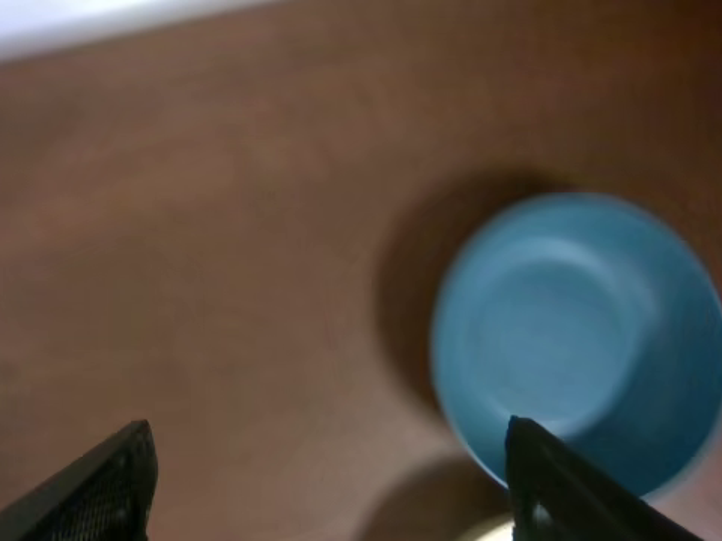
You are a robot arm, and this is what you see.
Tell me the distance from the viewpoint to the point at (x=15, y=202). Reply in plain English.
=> 33.7 cm from the camera.
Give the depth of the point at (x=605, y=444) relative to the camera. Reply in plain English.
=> It's about 36.9 cm away.
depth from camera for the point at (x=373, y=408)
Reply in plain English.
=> Roughly 35.6 cm from the viewpoint.
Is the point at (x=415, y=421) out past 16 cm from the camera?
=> Yep.
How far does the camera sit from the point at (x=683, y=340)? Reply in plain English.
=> 37.4 cm from the camera.
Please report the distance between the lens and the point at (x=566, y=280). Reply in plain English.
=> Approximately 39.0 cm.
